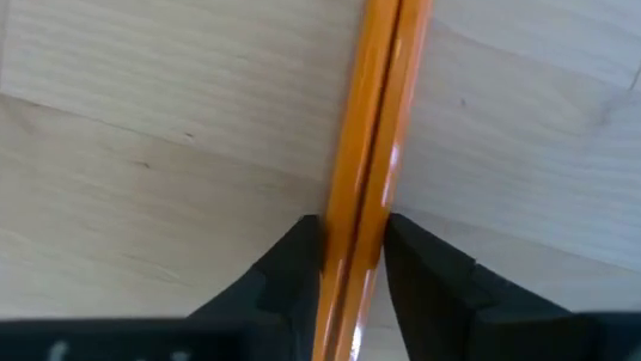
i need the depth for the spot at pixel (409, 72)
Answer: 9.2cm
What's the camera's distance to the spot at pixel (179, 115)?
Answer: 10.1cm
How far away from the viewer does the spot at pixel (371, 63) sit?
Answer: 9.1cm
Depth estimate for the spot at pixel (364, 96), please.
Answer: 9.2cm
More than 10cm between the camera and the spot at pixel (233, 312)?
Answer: no
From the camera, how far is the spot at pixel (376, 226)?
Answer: 9.9cm
